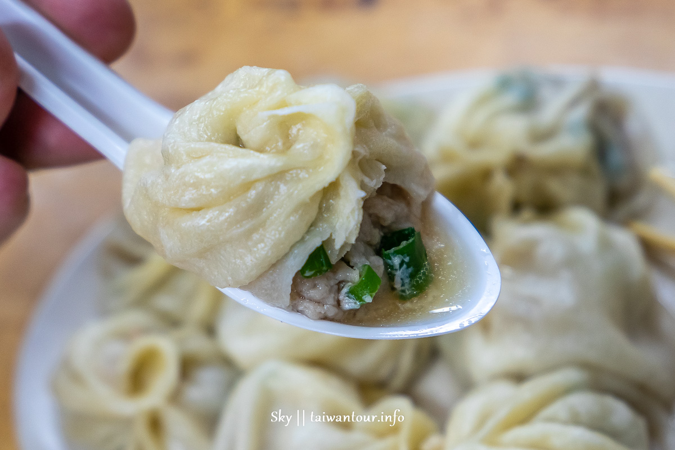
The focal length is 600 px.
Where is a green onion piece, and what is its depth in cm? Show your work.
Pixel: (406, 262)
Edges: (398, 230), (414, 297)
Apparent span = √((414 - 398)² + (297 - 230)²) = 69 px
Actual span ≈ 1.1 cm
Distance = focal length × actual span / apparent span = 600 × 1.1 / 69 = 9.6 cm
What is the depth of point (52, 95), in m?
0.118
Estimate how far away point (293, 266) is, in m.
0.088
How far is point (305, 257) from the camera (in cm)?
8.8
